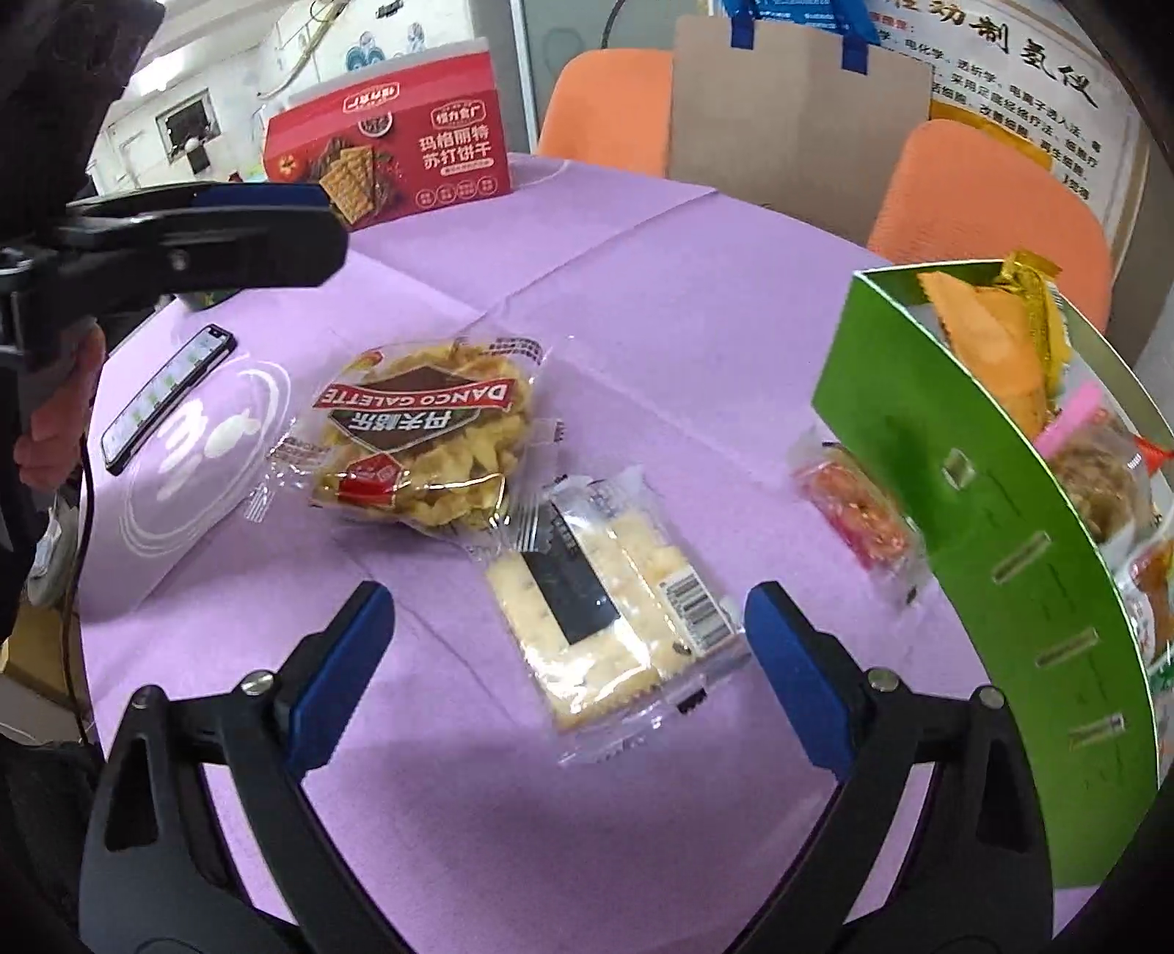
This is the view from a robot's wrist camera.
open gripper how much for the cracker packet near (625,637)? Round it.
I'd say 2 inches.
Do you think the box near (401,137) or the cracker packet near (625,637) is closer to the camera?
That would be the cracker packet.
